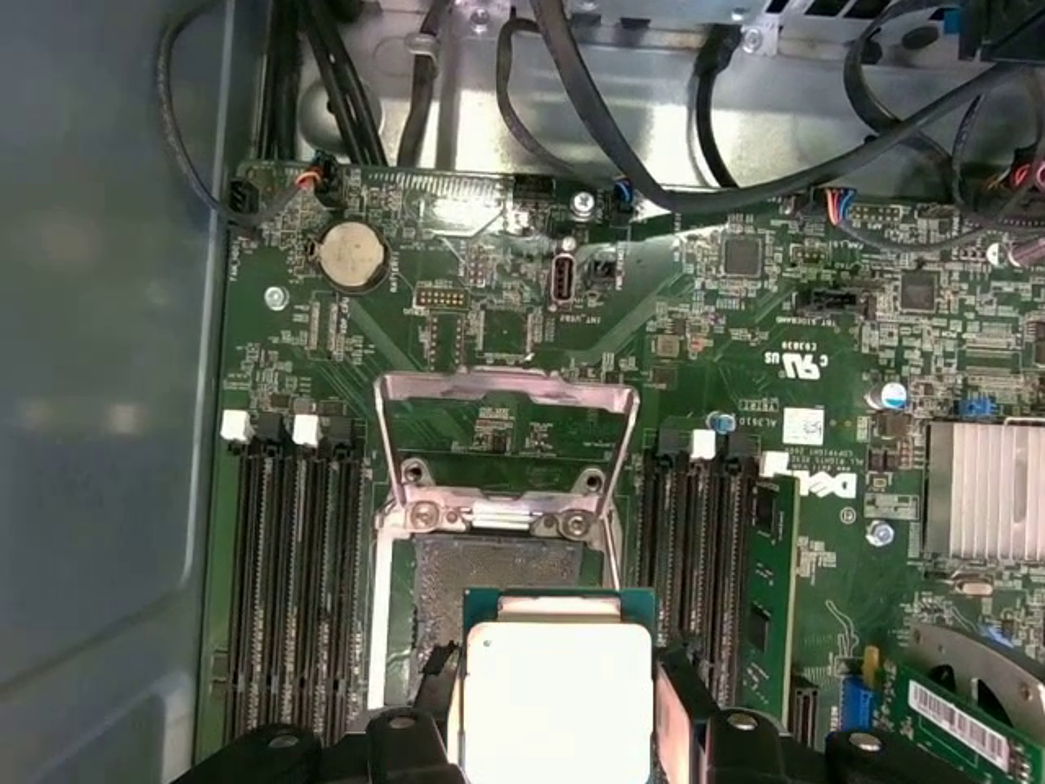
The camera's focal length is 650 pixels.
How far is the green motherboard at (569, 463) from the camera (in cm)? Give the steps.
Actual size ≈ 22.6 cm
Edge pixels: (216, 463), (928, 463)
Size in the image = 928 - 216 = 712 px
Distance from the camera = focal length · actual size / size in the image = 650 · 22.6 / 712 = 20.6 cm
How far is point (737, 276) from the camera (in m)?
0.21
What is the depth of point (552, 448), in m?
0.20
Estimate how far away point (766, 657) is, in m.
0.18
